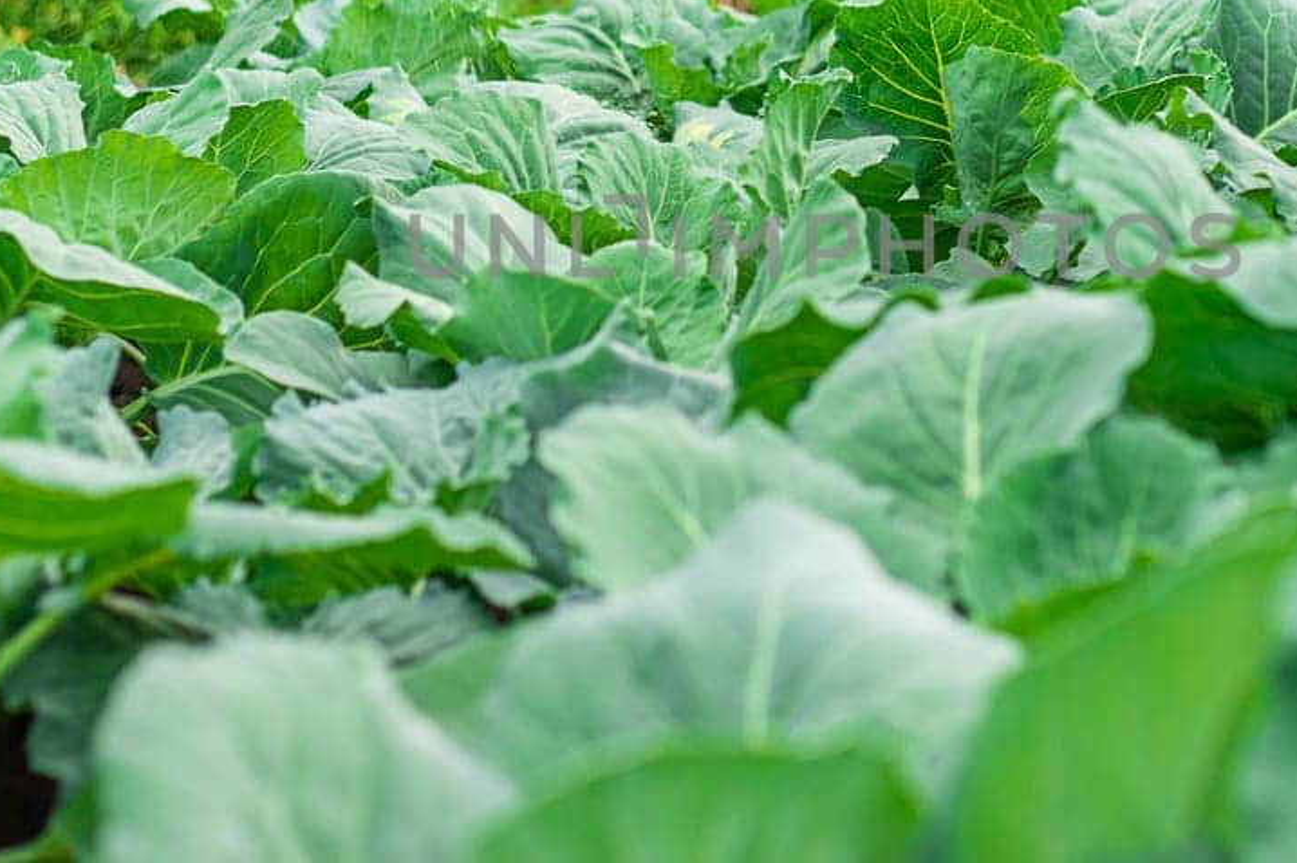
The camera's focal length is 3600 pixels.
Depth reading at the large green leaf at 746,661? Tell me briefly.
About 1.37 m.
